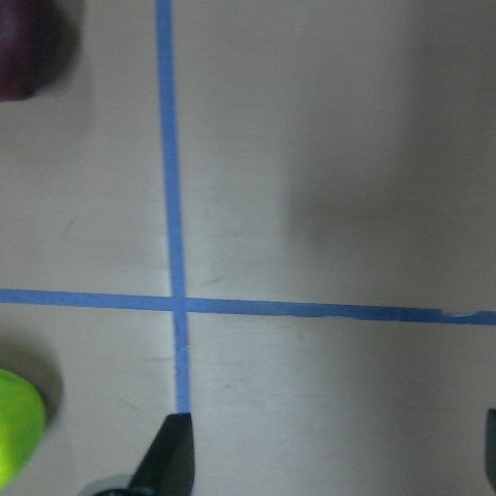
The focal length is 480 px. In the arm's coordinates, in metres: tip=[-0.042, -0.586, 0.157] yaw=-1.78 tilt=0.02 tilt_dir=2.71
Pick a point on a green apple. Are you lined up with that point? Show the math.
Green apple: at (5, 413)
Going straight down, the gripper lands at: (320, 303)
Gap right in the image ≈ -0.199 m
Gap up in the image ≈ -0.059 m
Image right, in the arm's axes = (cos(yaw), sin(yaw)) = (cos(-1.78), sin(-1.78)) = (-0.208, -0.978)
Image up, in the arm's axes = (-sin(yaw), cos(yaw)) = (0.978, -0.208)
Move = gap right * image right + gap up * image up = -0.199 * (-0.208, -0.978) + (-0.059) * (0.978, -0.208) = (-0.016, 0.207) m
New position = tip + move = (-0.042, -0.586) + (-0.016, 0.207) = (-0.058, -0.379) m
Length of the move = sqrt((-0.016)^2 + 0.207^2) = 0.208 m
Lined up (within 0.02 m)? 0.208 >= 0.02, so no
